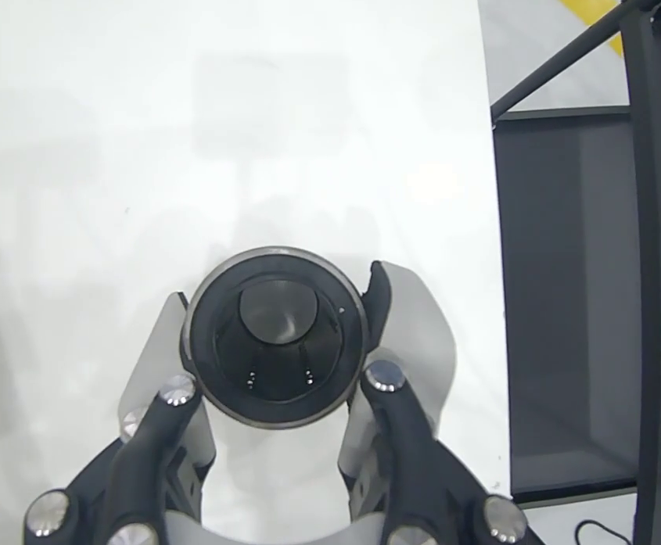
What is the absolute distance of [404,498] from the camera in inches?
2.54

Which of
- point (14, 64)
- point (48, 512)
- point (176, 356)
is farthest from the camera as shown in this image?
point (14, 64)

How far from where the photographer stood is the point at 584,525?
0.920m

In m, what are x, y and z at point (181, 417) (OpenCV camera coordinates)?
(-0.034, 0.032, 0.079)

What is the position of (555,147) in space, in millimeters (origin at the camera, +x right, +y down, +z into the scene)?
(504, -283, 887)

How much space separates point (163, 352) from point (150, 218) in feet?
0.299

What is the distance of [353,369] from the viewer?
97 millimetres

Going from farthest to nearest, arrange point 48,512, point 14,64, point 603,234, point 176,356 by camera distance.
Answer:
1. point 603,234
2. point 14,64
3. point 176,356
4. point 48,512

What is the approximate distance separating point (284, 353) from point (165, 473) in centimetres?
4.7

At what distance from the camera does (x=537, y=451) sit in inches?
33.71

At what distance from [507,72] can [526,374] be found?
0.727 m

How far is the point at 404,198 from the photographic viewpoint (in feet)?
0.579

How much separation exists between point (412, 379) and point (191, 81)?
15.4cm

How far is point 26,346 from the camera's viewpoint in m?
0.155

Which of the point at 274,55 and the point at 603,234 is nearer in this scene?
the point at 274,55

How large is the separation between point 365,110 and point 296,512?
198 mm

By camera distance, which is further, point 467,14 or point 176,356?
point 467,14

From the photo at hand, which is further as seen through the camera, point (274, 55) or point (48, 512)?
point (274, 55)

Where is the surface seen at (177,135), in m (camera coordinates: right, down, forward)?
(-0.069, -0.061, 0.161)

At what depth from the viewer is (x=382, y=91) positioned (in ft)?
0.565

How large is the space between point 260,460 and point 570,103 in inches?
45.68

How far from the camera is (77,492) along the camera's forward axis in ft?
0.218

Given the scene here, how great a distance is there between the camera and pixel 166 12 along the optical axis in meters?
0.157
